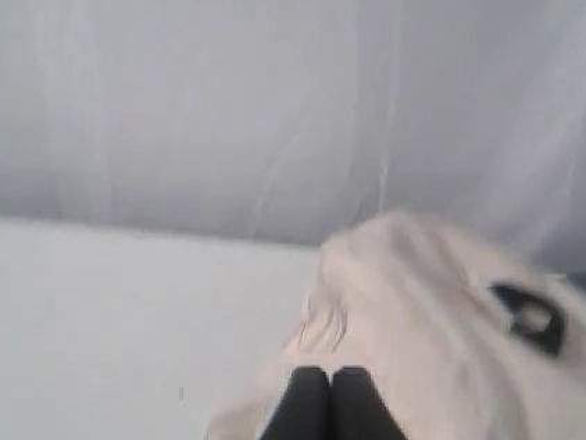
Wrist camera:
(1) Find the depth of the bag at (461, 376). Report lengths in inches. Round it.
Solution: Around 10 in
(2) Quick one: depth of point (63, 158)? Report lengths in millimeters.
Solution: Around 726 mm
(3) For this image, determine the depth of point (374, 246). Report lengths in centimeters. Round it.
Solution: Around 32 cm
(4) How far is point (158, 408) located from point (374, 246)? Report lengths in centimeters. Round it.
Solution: Around 25 cm
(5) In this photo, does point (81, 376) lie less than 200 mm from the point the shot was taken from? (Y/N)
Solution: N
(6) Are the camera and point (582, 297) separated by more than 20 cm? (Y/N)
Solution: Y
